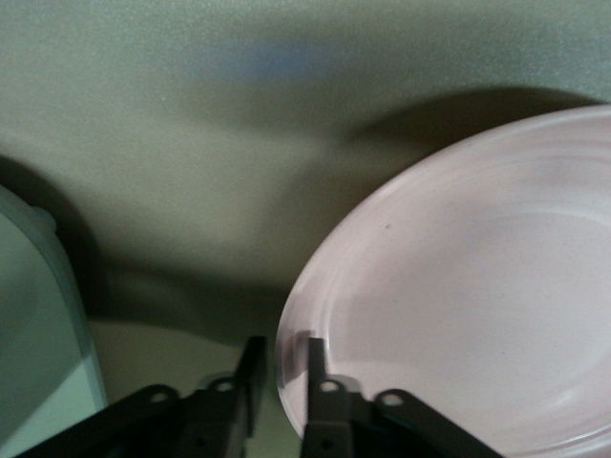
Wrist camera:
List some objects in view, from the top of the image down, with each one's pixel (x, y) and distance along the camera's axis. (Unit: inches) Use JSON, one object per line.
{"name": "pink plate", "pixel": [474, 283], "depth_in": 5.8}
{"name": "light green plastic container", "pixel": [51, 381], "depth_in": 5.2}

